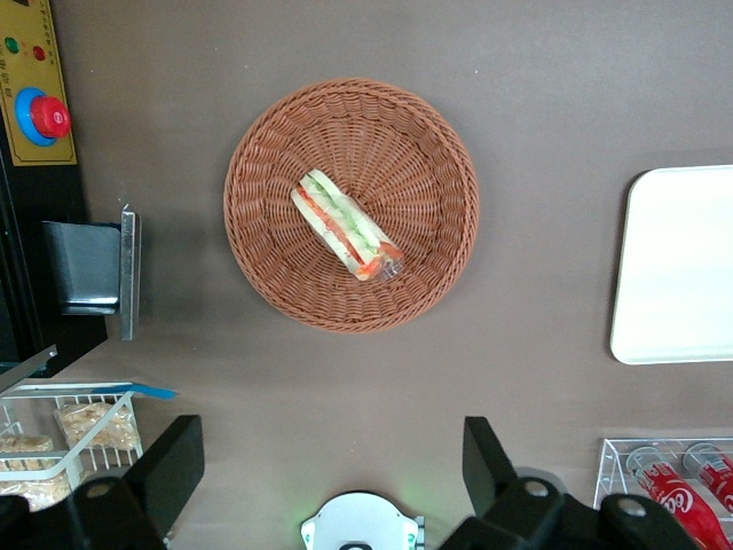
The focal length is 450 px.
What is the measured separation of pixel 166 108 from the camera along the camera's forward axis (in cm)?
53.1

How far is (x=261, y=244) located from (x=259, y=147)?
0.119 metres

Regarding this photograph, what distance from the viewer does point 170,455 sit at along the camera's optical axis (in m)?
0.124

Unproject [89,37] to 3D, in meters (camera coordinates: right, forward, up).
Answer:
(-0.322, 0.509, 0.281)

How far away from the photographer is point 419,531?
722 mm

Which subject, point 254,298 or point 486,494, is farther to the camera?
point 254,298

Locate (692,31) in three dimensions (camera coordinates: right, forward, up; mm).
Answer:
(360, 496, 279)

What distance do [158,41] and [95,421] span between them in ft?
1.708

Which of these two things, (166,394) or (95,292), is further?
(166,394)

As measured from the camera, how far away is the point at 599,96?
0.518 meters

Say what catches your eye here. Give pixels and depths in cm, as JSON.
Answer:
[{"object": "sandwich", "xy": [345, 225], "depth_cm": 47.3}, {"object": "tabletop", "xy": [550, 103], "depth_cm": 52.1}, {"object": "basket", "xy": [265, 172], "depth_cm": 53.7}]

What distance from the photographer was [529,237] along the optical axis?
1.878ft

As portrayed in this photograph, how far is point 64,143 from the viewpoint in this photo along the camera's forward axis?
1.683 ft

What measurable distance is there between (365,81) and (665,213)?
40.7 cm

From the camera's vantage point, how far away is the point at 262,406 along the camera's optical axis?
659 millimetres

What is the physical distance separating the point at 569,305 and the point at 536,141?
8.78 inches

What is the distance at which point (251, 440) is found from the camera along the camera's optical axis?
679 mm

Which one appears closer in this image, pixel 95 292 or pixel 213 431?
pixel 95 292
